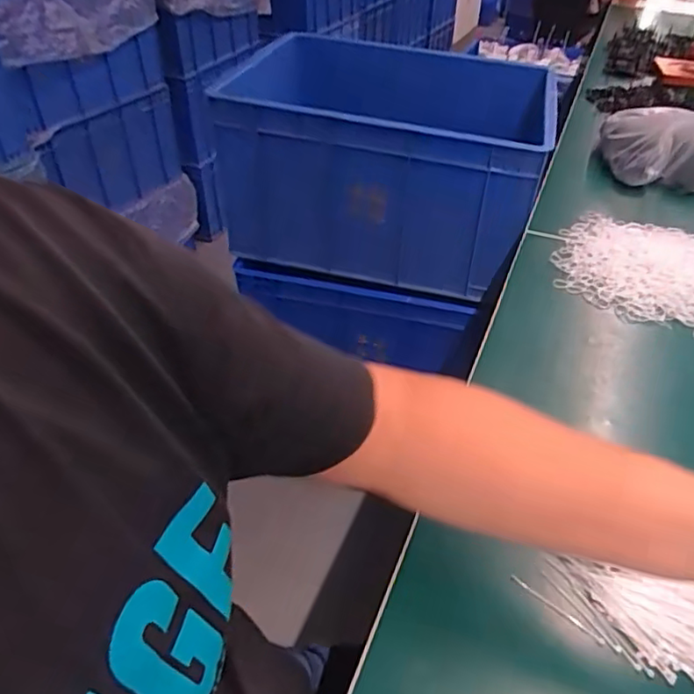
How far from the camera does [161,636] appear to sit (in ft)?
0.841

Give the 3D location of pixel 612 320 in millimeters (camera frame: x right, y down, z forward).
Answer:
(327, -32, 705)

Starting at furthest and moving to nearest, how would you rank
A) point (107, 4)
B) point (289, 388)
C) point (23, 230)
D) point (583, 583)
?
point (107, 4) → point (583, 583) → point (289, 388) → point (23, 230)

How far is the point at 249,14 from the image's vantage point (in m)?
2.181

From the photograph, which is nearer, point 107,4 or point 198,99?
point 107,4

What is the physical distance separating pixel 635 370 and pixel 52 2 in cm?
150.8

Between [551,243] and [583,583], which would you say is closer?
[583,583]

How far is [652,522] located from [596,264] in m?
0.545

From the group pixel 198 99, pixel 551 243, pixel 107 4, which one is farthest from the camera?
pixel 198 99

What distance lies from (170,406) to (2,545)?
81 mm

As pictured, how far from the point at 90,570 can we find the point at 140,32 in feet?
5.900

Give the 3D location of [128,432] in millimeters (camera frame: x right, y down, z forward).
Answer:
(-86, 35, 245)

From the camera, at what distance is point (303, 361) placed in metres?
0.353

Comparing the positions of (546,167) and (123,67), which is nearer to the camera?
(546,167)

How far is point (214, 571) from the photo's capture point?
0.294 m

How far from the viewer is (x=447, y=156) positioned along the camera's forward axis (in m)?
0.893

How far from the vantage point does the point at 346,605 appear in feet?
3.221

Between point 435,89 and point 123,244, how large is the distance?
1.164 metres

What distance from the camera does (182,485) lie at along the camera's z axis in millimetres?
270

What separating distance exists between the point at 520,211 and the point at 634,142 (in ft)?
0.894

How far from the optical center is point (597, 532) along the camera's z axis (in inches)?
13.19

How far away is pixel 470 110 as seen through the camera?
4.210 feet

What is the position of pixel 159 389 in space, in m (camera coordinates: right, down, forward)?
(-0.078, 0.018, 0.256)
